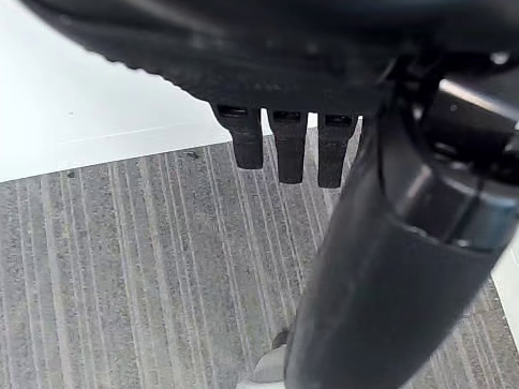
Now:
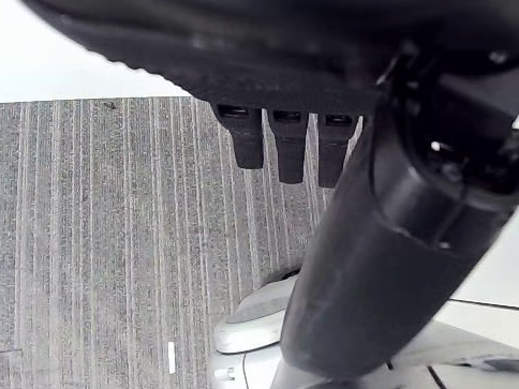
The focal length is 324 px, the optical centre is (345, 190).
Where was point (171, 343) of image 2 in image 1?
hidden
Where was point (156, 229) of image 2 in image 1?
[255, 268]
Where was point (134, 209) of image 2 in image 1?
[232, 251]
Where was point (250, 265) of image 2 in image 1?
hidden
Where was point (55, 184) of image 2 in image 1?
[155, 238]
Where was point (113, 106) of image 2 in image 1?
[195, 155]
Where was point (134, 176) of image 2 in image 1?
[227, 219]
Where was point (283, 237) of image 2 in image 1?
hidden
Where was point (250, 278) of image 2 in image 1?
hidden
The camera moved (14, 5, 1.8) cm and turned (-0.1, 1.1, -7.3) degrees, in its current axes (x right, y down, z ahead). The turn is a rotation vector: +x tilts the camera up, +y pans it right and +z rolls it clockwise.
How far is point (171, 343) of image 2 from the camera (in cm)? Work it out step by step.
Match in image 1: hidden, so can't triangulate
Depth ≈ 54.2 cm
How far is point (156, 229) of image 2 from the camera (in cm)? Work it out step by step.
Match in image 1: (255, 268)
Lens distortion: small
With the camera's turn undone = (255, 268) rotated by (0.1, -1.1, 7.3) degrees = (239, 255)
Parallax in x = 239 - 156 = 83 px
Pixels from centre = 239 - 345 = -106 px
Depth = (focal length · move right - pixels from centre · move ahead) / parallax = (324 · 14 - (-106) · 1.8) / 83 = (4536 - (-190.8)) / 83 = 4726.8 / 83 = 56.9 cm
